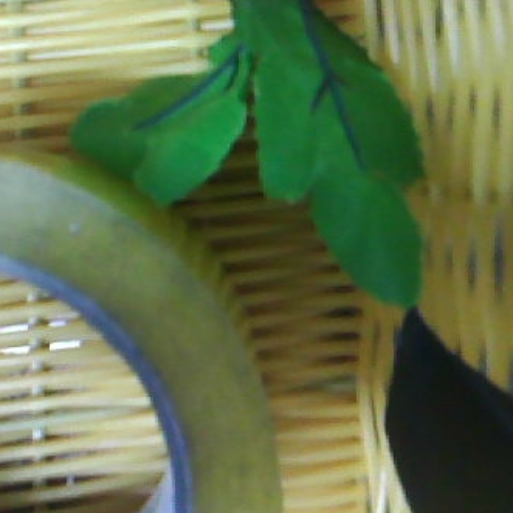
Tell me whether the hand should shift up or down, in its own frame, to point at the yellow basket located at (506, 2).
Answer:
up
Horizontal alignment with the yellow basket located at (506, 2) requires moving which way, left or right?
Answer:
right
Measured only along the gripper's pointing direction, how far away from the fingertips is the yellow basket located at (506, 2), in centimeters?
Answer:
3
